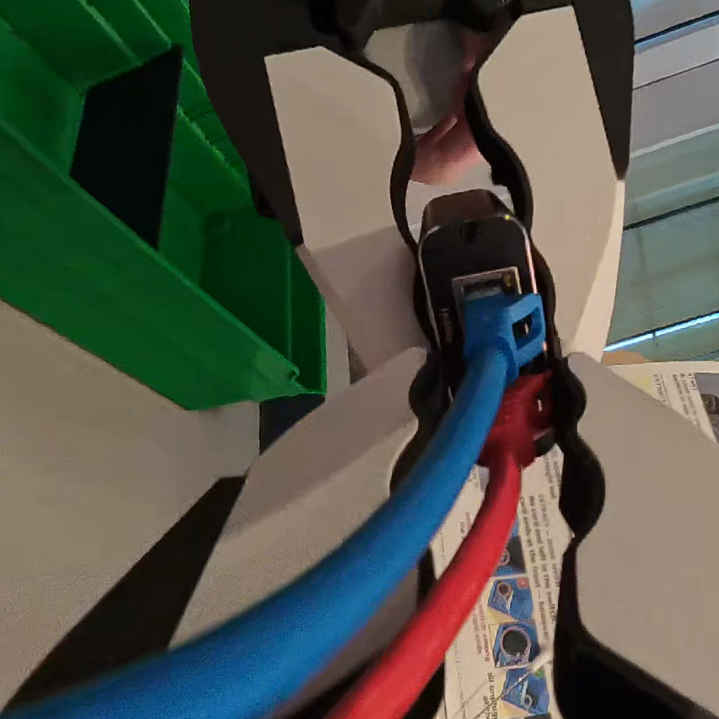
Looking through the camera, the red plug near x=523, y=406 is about 0.120 m away.
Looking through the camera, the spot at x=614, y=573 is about 0.074 m away.
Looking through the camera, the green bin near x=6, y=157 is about 0.318 m away.
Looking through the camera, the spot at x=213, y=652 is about 0.052 m away.
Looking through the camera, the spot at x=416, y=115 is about 0.187 m away.
